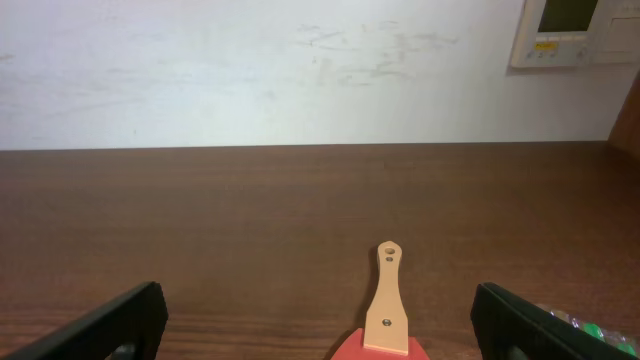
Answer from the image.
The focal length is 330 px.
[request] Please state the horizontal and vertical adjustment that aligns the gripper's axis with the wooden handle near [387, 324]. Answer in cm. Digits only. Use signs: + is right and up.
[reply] [5.7, -14.8]
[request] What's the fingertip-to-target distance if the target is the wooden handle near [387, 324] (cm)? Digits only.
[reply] 19.9
